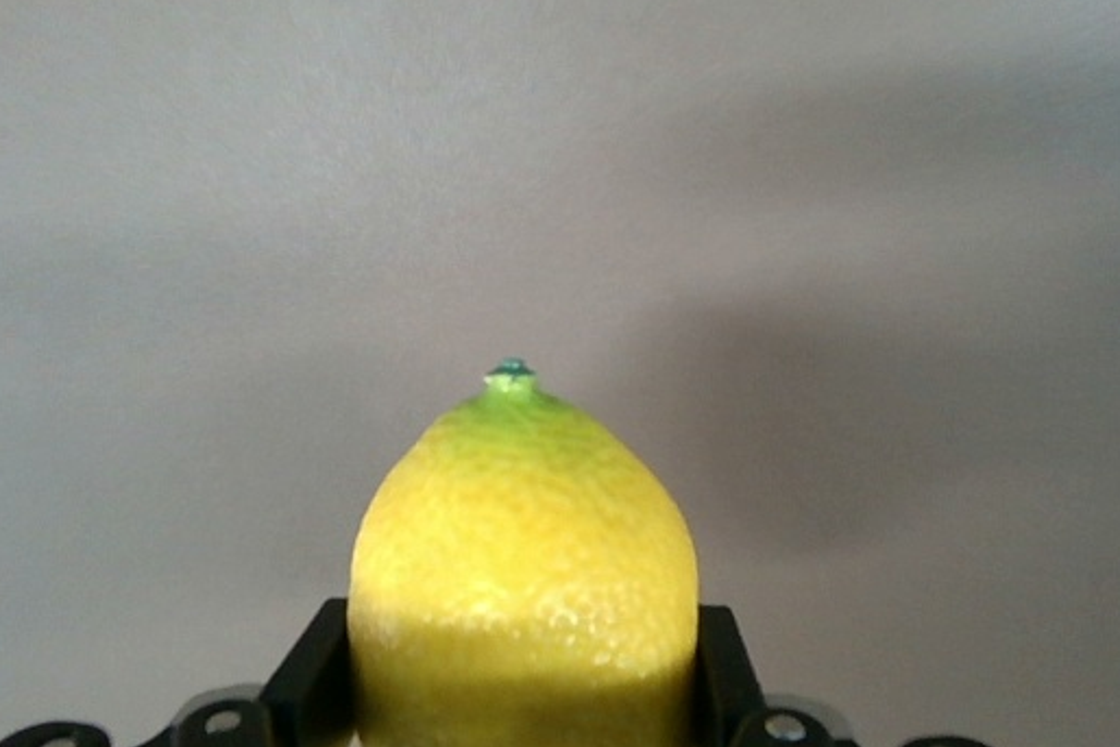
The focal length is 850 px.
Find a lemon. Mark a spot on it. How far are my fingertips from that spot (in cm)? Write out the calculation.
Where the fingertips would meet: at (526, 666), depth ≈ 16.4 cm
Lemon: at (526, 576), depth ≈ 11.9 cm
Forward = object depth − fingertip depth = 11.9 − 16.4 = -4.5 cm
Right of the fingertips ≈ 0.3 cm
Down from the fingertips ≈ -3.0 cm
Total distance = √(forward² + right² + down²) = √((-4.5)² + 0.3² + (-3.0)²) = 5.4 cm
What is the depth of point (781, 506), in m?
0.275
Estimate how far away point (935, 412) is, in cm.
26.2
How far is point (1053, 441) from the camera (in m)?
0.261
